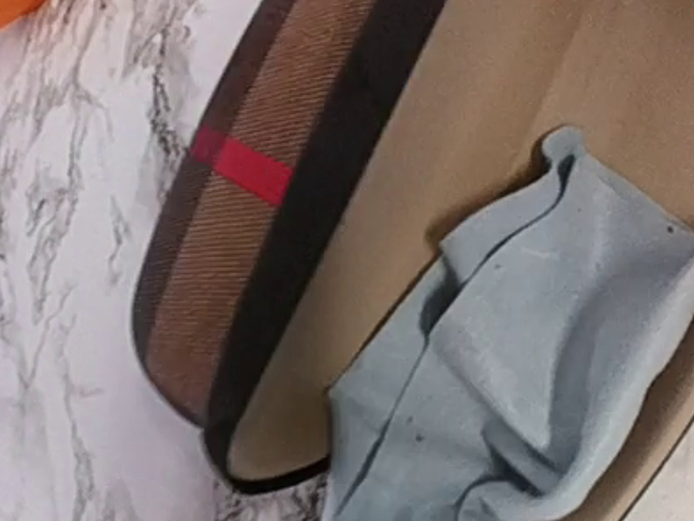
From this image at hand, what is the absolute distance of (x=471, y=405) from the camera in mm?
131

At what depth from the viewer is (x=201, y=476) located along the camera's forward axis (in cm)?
19.0

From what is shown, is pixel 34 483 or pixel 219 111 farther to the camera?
pixel 34 483

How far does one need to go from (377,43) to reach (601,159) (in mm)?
78

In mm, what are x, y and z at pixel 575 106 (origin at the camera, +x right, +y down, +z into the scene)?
(55, -37, 132)

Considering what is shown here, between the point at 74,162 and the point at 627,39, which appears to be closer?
the point at 627,39

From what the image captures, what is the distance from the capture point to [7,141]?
0.265 m

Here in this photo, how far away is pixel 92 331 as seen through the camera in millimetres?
221

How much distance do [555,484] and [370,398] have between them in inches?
1.81

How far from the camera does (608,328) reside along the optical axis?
0.115 meters

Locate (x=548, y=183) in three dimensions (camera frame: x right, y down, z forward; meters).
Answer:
(0.043, -0.017, 0.121)

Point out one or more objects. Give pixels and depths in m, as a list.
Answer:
- blue cloth [516, 374]: 0.127 m

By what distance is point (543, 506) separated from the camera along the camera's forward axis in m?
0.109

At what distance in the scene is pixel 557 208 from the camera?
4.96 inches

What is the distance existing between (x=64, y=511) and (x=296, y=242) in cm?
21.4

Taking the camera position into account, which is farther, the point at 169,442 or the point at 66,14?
the point at 66,14

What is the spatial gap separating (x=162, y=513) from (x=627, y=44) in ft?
0.691

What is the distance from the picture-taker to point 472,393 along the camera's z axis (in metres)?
0.130
